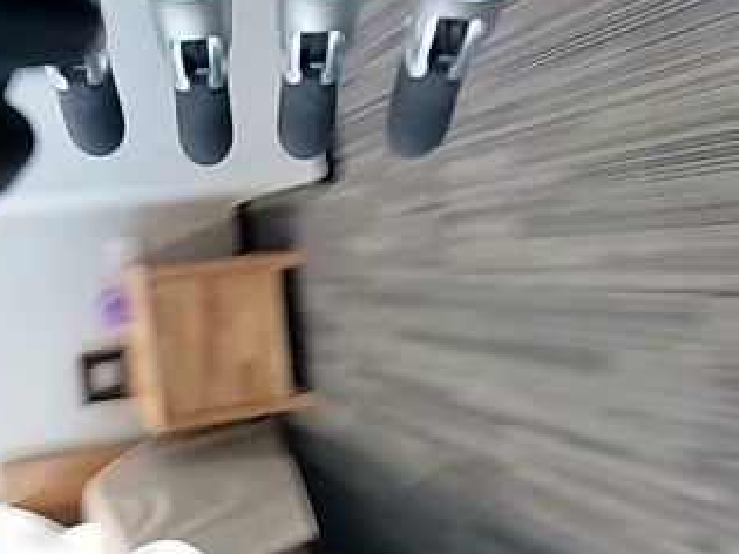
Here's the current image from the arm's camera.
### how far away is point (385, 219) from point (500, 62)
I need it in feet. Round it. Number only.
1

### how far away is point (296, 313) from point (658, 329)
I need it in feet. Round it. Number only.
3

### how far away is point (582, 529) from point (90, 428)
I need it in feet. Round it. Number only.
4

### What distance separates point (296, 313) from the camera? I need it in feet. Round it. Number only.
5

